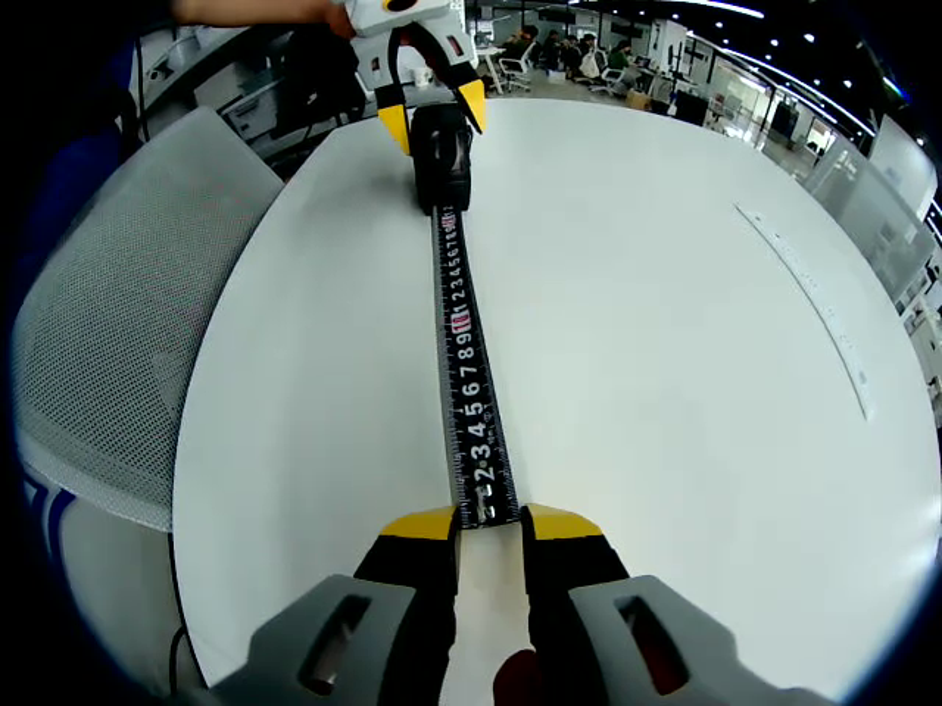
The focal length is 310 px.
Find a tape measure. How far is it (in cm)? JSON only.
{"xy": [482, 481], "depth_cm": 11.6}
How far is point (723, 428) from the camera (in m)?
0.137
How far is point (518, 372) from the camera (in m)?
0.161
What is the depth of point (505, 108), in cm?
42.4
